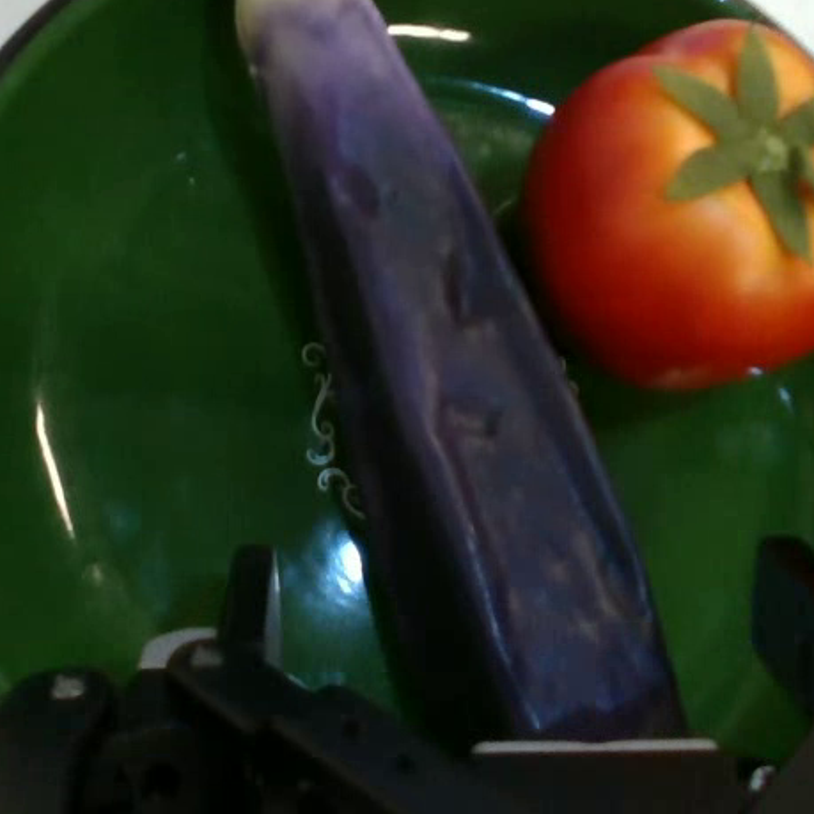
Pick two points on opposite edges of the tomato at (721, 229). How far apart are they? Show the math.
True size ≈ 6.8 cm
Opposite edges: (632, 55), (789, 361)
Apparent size = √((789 − 632)² + (361 − 55)²) = 344 px
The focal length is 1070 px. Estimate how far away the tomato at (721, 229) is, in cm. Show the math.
Distance = focal length × true size ÷ apparent size = 1070 × 6.8 ÷ 344 = 21.2 cm
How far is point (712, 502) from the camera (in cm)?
24.5
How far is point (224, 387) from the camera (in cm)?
23.3
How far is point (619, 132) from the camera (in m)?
0.207
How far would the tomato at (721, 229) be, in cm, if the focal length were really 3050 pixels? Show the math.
Distance = focal length × true size ÷ apparent size = 3050 × 6.8 ÷ 344 = 60.3 cm
